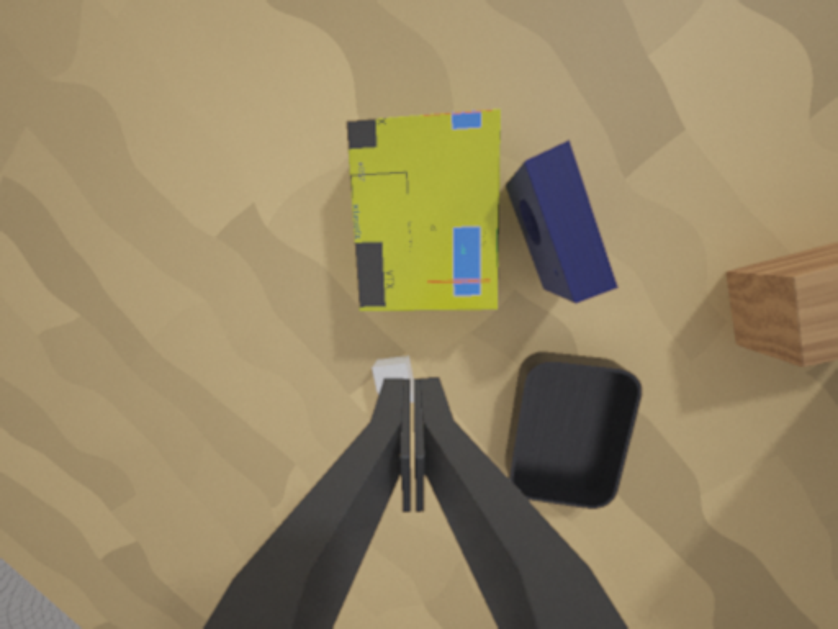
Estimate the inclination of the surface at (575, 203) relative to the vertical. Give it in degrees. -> 90°.
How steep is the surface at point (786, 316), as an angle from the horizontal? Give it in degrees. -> 90°.
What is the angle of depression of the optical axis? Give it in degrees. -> 77°.
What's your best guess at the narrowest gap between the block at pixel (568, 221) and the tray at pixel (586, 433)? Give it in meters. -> 0.042 metres.
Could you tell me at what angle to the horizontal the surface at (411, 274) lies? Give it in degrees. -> 0°.
